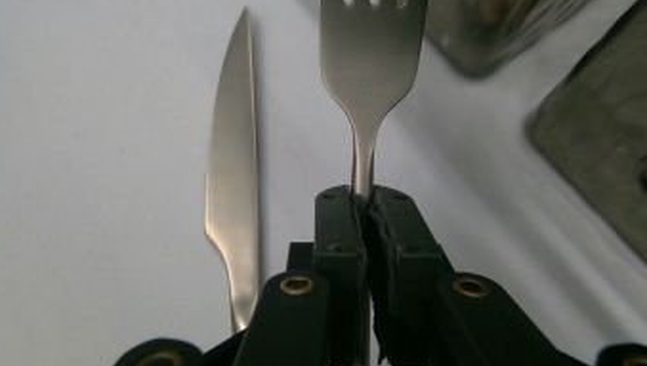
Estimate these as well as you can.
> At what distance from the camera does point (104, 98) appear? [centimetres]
17.8 cm
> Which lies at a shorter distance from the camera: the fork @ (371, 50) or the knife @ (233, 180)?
the fork
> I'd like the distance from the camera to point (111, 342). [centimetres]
15.2 cm
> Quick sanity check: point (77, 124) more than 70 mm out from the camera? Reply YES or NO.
YES
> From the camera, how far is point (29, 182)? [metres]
0.171 m
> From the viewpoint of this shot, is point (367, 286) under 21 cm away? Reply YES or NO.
YES
